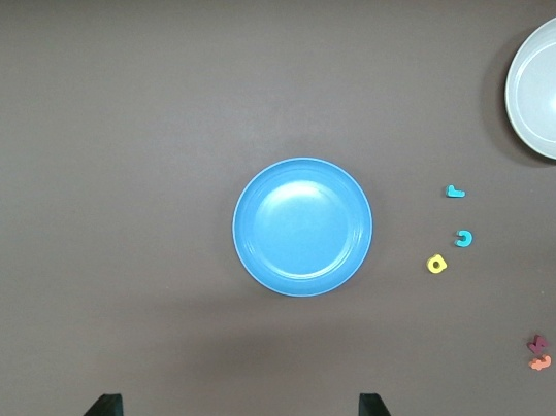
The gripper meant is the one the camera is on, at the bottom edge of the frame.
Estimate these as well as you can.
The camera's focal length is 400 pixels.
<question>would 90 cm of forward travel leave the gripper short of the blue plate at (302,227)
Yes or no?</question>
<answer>No.</answer>
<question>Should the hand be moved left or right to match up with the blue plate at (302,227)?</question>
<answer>right</answer>
